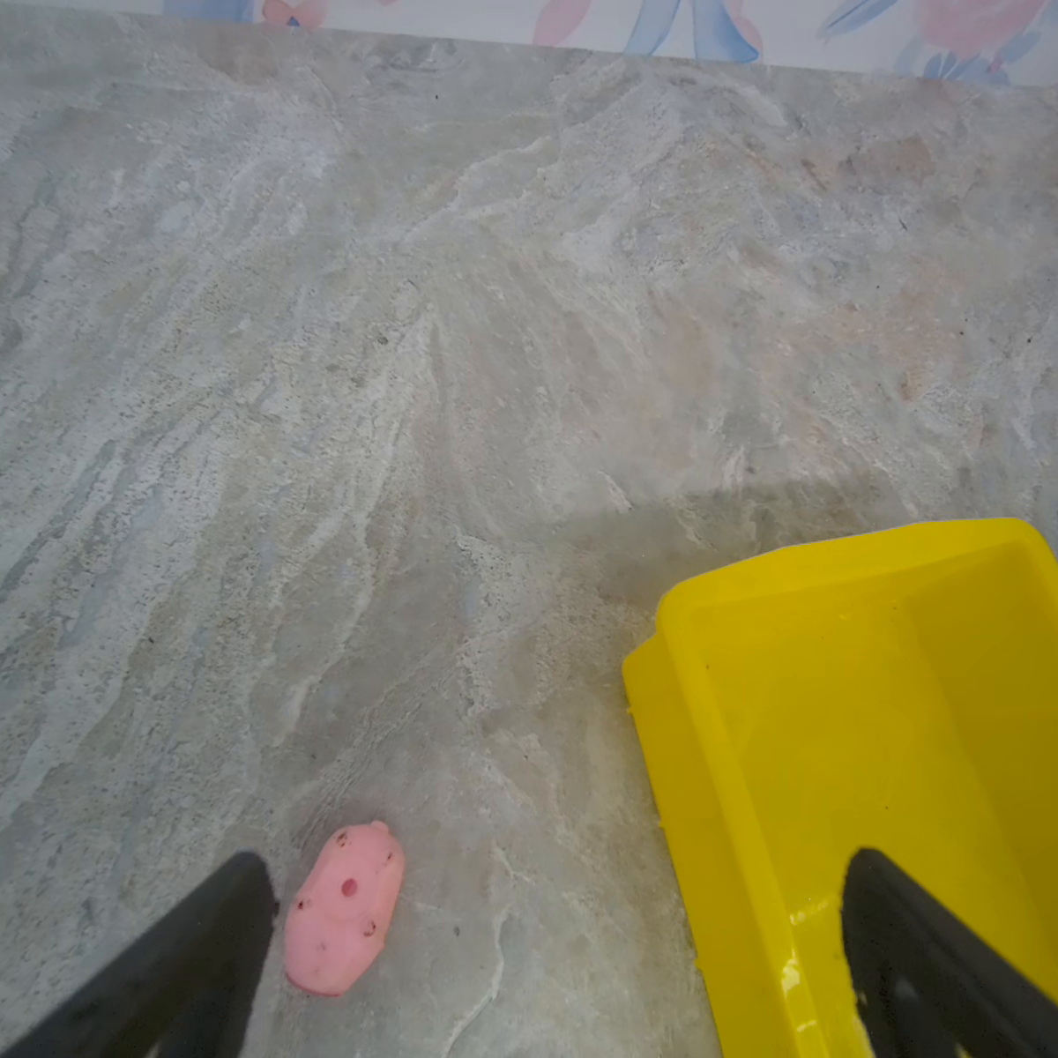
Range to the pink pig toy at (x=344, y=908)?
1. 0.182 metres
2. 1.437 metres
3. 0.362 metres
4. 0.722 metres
1
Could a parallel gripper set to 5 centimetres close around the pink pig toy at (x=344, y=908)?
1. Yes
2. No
1
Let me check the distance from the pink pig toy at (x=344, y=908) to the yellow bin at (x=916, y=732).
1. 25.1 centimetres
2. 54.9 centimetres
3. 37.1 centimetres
1
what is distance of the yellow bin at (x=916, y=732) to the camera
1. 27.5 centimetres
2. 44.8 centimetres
1
